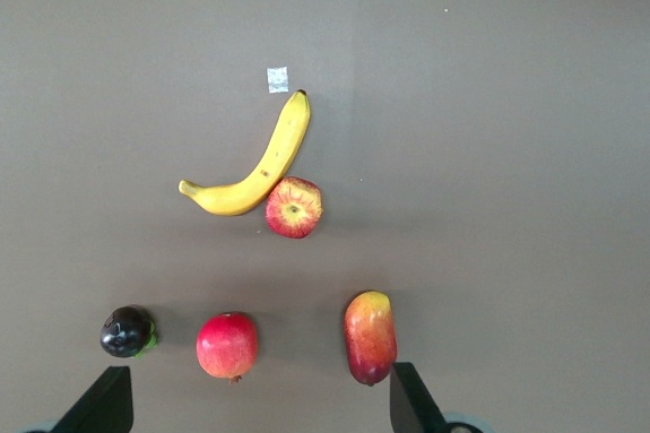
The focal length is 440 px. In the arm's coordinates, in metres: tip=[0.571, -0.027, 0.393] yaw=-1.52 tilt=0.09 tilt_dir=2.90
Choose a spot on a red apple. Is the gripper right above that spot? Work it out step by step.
Red apple: at (294, 208)
Going straight down, the gripper lands at: (290, 210)
Gap right in the image ≈ 0.004 m
Gap up in the image ≈ 0.003 m
Image right, in the arm's axes = (cos(yaw), sin(yaw)) = (cos(-1.52), sin(-1.52)) = (0.051, -0.999)
Image up, in the arm's axes = (-sin(yaw), cos(yaw)) = (0.999, 0.051)
Move = gap right · image right + gap up · image up = 0.004 · (0.051, -0.999) + 0.003 · (0.999, 0.051) = (0.003, -0.004) m
Goal = tip + move = (0.571, -0.027) + (0.003, -0.004) = (0.574, -0.031) m
Distance to move = √(0.003² + (-0.004)²) = 0.005 m
Lined up (within 0.02 m)? 0.005 < 0.02, so yes
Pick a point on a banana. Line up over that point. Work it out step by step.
Banana: at (236, 198)
Going straight down, the gripper lands at: (290, 210)
Gap right in the image ≈ -0.065 m
Gap up in the image ≈ 0.011 m
Image right, in the arm's axes = (cos(yaw), sin(yaw)) = (cos(-1.52), sin(-1.52)) = (0.051, -0.999)
Image up, in the arm's axes = (-sin(yaw), cos(yaw)) = (0.999, 0.051)
Move = gap right · image right + gap up · image up = -0.065 · (0.051, -0.999) + 0.011 · (0.999, 0.051) = (0.008, 0.065) m
Goal = tip + move = (0.571, -0.027) + (0.008, 0.065) = (0.579, 0.038) m
Distance to move = √(0.008² + 0.065²) = 0.065 m
Lined up to begin with (within 0.02 m)? 0.065 ≥ 0.02, so no
